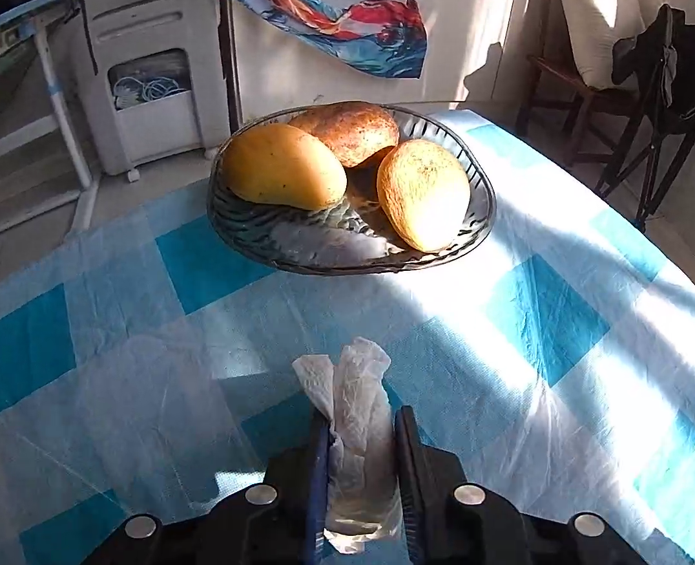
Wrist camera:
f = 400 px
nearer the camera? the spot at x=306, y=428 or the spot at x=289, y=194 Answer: the spot at x=306, y=428
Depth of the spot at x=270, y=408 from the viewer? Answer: 138 mm
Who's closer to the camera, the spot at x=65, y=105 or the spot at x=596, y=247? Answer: the spot at x=596, y=247
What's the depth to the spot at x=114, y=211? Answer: 875 mm
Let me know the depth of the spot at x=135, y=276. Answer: 174 mm
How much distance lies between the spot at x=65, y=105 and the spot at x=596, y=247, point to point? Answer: 1089 mm
